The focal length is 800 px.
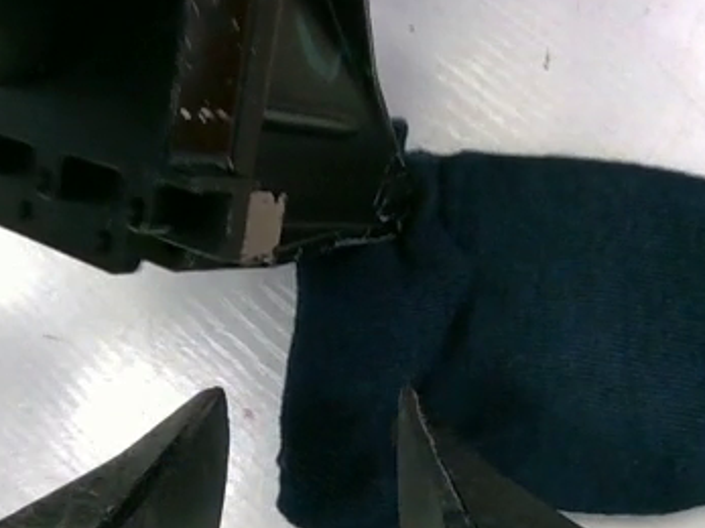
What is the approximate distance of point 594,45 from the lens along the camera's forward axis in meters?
0.21

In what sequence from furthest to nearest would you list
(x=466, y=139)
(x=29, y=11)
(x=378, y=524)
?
(x=466, y=139) → (x=378, y=524) → (x=29, y=11)

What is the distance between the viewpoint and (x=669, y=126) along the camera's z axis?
0.661 ft

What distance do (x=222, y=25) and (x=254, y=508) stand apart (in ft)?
0.44

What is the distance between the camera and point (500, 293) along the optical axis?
190 mm

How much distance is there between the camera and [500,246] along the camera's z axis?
0.19m

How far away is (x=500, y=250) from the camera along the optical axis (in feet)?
0.63

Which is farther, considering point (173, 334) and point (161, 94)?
point (173, 334)

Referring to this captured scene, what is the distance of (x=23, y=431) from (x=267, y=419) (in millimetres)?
64

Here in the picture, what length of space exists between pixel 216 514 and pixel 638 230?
0.387 ft

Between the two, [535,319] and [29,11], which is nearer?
[29,11]

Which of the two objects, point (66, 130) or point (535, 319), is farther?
point (535, 319)

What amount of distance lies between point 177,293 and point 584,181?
0.342ft

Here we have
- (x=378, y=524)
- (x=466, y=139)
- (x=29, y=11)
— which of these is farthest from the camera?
(x=466, y=139)

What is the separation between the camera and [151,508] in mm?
91

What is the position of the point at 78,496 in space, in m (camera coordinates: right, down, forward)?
(-0.033, 0.028, 0.093)

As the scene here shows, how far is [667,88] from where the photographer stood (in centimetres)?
20.3

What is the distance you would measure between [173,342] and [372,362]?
0.05 metres

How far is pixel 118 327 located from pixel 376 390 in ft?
0.23

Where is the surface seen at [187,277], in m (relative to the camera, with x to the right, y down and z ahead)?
(-0.042, 0.004, 0.204)

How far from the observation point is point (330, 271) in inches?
7.47

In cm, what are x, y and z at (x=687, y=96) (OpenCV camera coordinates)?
(8.3, -4.2, 20.2)

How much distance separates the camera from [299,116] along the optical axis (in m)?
0.15
